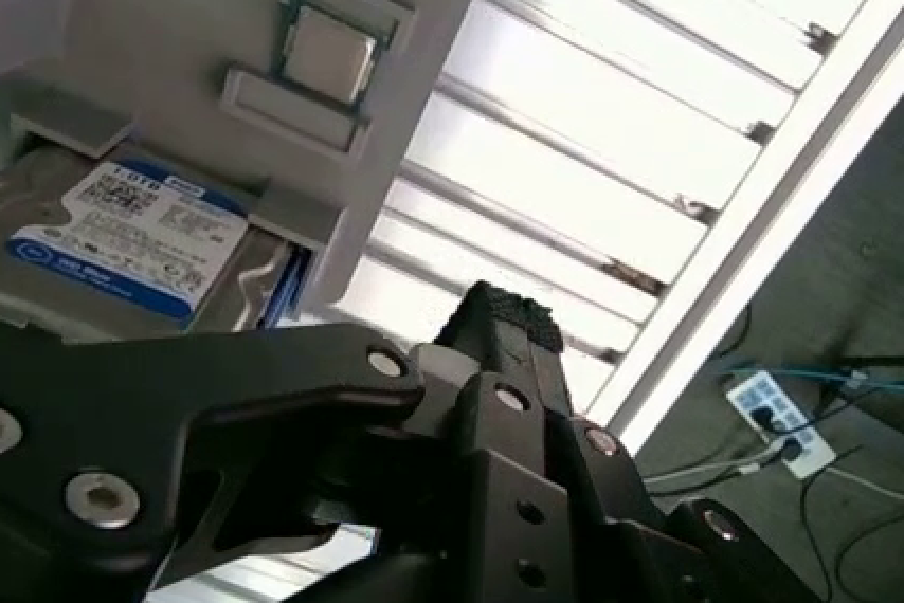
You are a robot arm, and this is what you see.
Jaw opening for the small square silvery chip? Approximately 3.4 centimetres
